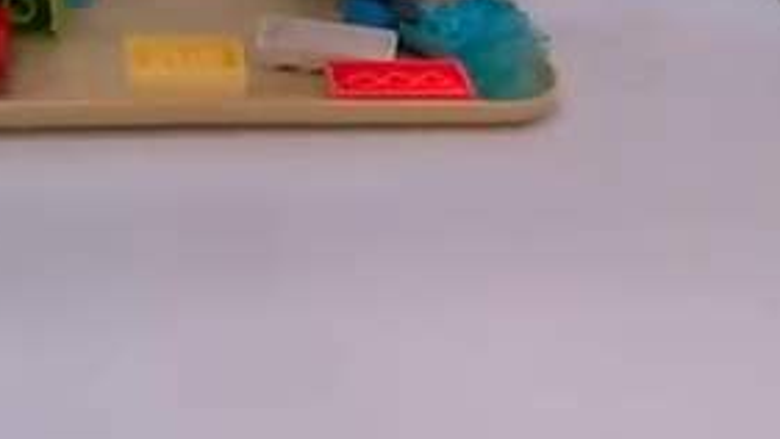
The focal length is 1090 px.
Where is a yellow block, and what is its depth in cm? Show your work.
Location: (190, 59)
Edge pixels: (125, 59), (241, 66)
Span in pixels = √((241 − 125)² + (66 − 59)²) = 116 px
Real span ≈ 4.7 cm
Depth = focal length × real span ÷ span in pixels = 1090 × 4.7 ÷ 116 = 44.2 cm
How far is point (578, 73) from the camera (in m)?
0.568
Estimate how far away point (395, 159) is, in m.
0.474
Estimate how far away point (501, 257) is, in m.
0.431
